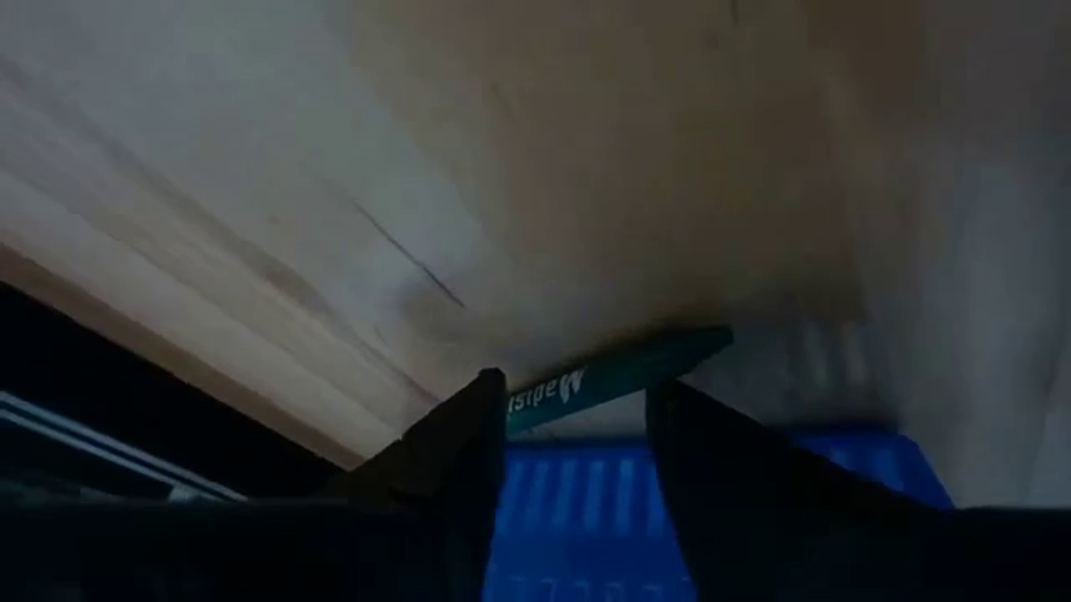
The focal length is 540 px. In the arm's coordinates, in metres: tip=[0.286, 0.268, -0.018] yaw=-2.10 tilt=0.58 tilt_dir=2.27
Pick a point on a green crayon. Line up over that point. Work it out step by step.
Green crayon: pixel (628, 368)
Spot straight below the gripper: (589, 400)
Error right in the image ≈ 0.006 m
Error up in the image ≈ 0.024 m
Image right, in the arm's axes = (cos(yaw), sin(yaw)) = (cos(-2.10), sin(-2.10)) = (-0.505, -0.863)
Image up, in the arm's axes = (-sin(yaw), cos(yaw)) = (0.863, -0.505)
Move = error right × image right + error up × image up = 0.006 × (-0.505, -0.863) + 0.024 × (0.863, -0.505) = (0.018, -0.017) m
Target = tip + move = (0.286, 0.268) + (0.018, -0.017) = (0.304, 0.251) m
Distance to move = √(0.018² + (-0.017)²) = 0.025 m
Lined up already (within 0.02 m)? 0.025 ≥ 0.02, so no
